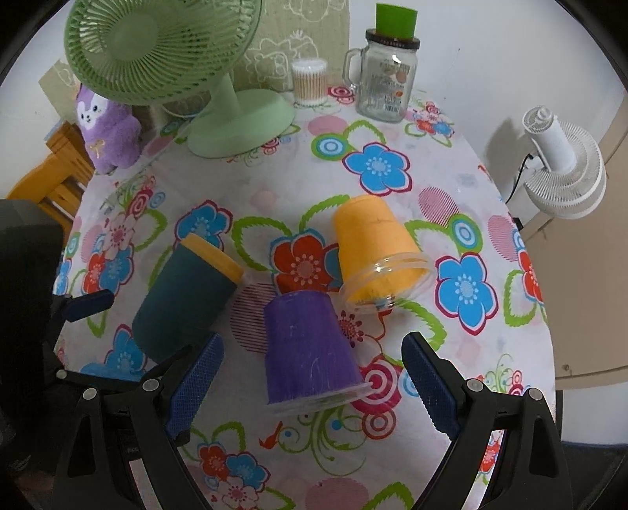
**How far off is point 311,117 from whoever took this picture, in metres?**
Around 0.314 metres.

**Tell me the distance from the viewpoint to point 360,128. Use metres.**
Approximately 0.299 metres.

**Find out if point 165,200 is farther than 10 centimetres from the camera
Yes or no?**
yes

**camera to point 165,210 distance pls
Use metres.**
That's 0.265 metres.

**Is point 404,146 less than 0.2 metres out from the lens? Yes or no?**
no

